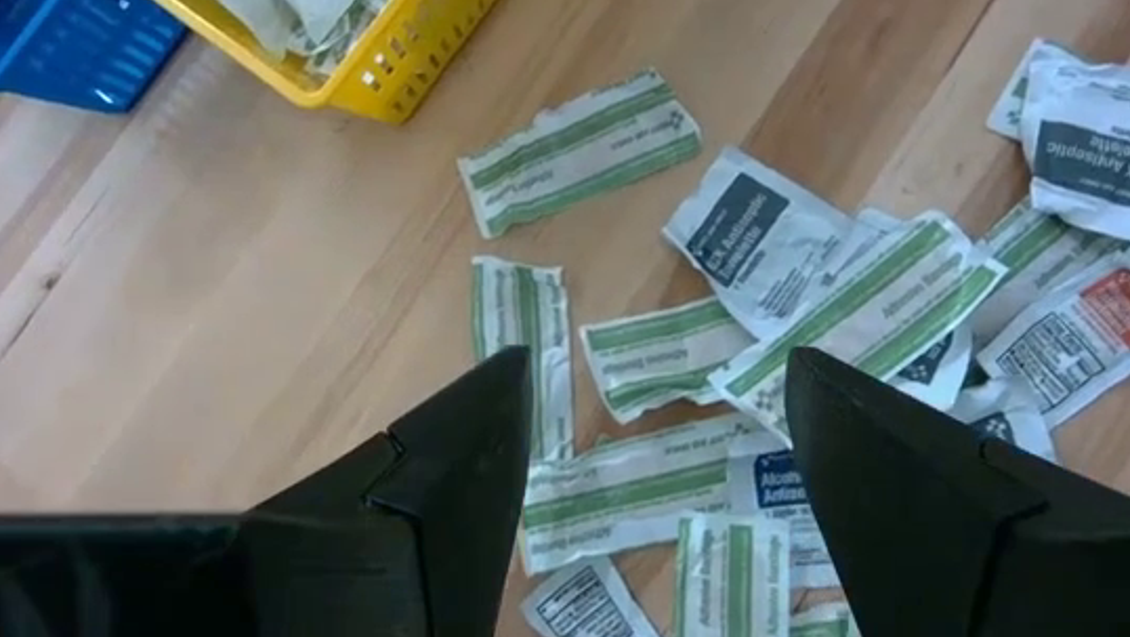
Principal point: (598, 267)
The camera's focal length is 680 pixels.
Measured from the camera, what are the coordinates of the green-and-white strip packet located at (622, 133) along x right, y down, z forward? Please use cm.
Answer:
0.9, -4.7, 24.0
